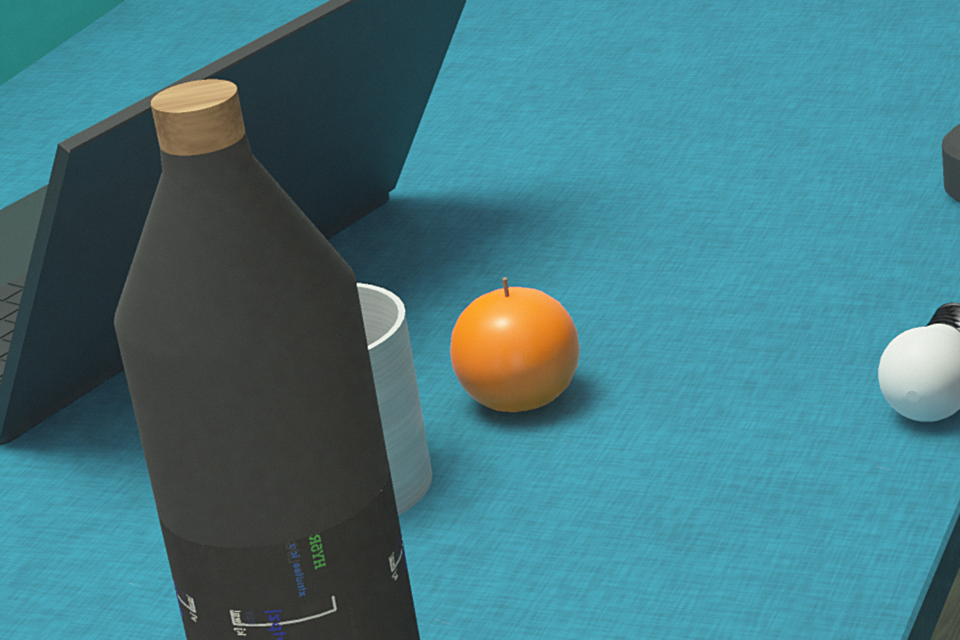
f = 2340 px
In camera coordinates, the laptop at <301, 124> has a depth of 1.32 m.
The range from the camera to the bottle at <256, 398> is 0.81 m.
Checking the surface at <650, 129> against the bulb at <925, 368>, the farther from the camera turns out to be the surface at <650, 129>.
distance from the bulb at <925, 368> to the laptop at <301, 124> is roughly 0.39 m
The surface at <863, 46> has a depth from the camera of 1.63 m.
